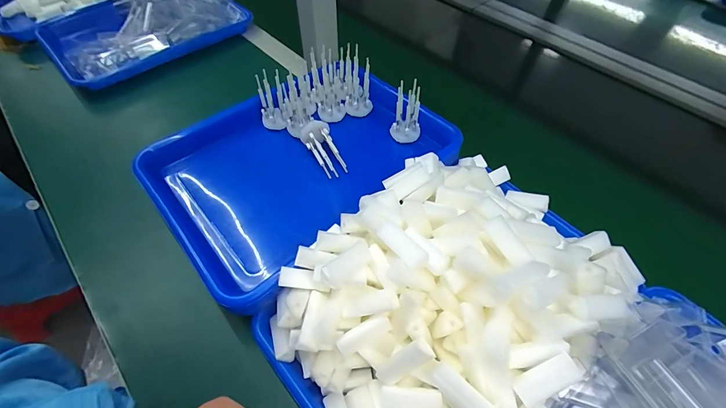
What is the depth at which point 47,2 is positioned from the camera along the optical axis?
715 millimetres

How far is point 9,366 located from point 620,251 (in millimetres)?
541

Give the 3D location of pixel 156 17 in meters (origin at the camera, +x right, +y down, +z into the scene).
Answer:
(-0.376, -0.341, 0.614)

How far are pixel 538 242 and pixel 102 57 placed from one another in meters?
0.738

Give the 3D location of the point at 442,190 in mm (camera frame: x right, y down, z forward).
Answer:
(79, -13, 334)

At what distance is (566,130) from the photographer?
139.5 cm

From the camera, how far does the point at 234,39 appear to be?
677 millimetres

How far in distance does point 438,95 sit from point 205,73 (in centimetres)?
101.9

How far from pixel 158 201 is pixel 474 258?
336mm

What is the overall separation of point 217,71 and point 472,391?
2.020 ft

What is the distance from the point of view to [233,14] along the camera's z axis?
2.182ft

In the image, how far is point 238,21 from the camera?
66.5cm

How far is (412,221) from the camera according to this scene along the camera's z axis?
0.301 meters

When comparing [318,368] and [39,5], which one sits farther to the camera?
[39,5]

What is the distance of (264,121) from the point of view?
464mm

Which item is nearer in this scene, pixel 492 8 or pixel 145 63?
pixel 145 63

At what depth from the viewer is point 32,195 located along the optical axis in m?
0.706

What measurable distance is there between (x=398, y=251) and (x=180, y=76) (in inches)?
21.12

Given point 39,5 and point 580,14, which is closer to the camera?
point 39,5

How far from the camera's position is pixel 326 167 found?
412 millimetres

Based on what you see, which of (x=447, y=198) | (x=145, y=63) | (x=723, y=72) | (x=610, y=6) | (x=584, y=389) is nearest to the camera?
(x=584, y=389)

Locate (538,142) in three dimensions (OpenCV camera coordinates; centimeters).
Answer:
(77.3, -26.9, 148.4)

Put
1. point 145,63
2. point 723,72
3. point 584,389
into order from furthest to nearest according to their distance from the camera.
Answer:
point 723,72 → point 145,63 → point 584,389
